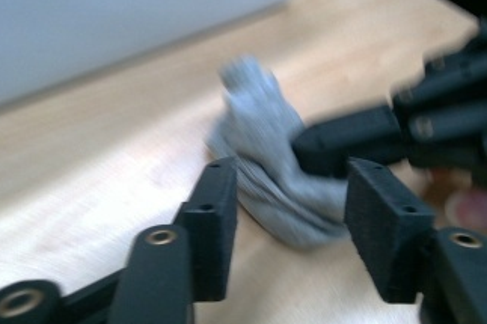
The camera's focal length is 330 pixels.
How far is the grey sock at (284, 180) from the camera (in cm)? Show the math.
Actual size ≈ 7.0 cm
Endpoints: (226, 95), (327, 242)
Size in the image = √((327 − 226)² + (242 − 95)²) = 178 px
Depth = focal length × actual size / size in the image = 330 × 7.0 / 178 = 13.0 cm
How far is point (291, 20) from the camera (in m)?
0.256
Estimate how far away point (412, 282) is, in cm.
7.3
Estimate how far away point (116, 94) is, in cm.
16.1
